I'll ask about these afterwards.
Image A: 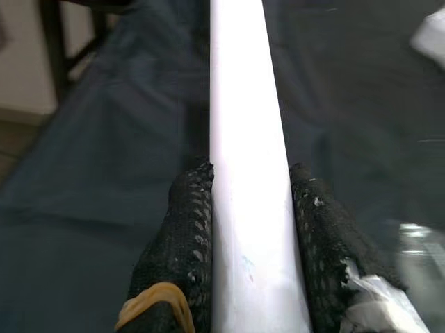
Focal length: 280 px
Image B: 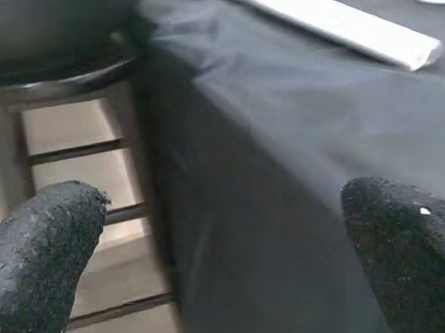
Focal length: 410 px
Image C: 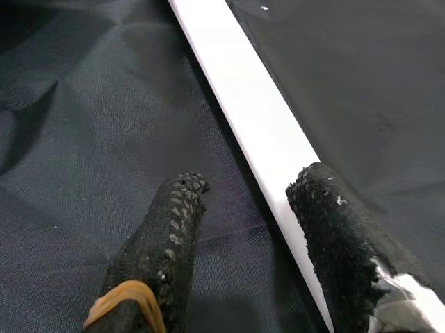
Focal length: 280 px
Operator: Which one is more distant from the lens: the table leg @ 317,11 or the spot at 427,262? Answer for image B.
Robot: The table leg @ 317,11 lies farther out.
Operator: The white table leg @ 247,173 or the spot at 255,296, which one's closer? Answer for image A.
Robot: The spot at 255,296 sits closer.
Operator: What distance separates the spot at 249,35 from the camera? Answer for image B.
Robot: Its depth is about 40.6 centimetres.
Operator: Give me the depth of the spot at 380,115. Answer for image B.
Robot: Looks like 26.4 centimetres.
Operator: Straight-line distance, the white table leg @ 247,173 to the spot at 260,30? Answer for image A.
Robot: It's about 8.6 centimetres.
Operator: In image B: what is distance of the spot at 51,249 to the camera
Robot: It's about 7.1 centimetres away.
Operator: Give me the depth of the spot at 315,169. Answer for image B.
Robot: Its depth is about 23.1 centimetres.
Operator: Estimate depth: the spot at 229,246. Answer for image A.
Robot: I'd estimate 7.5 centimetres.
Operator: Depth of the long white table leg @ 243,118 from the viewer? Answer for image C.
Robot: Around 13.9 centimetres.
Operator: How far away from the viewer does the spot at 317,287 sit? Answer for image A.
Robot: The spot at 317,287 sits about 6.2 centimetres away.
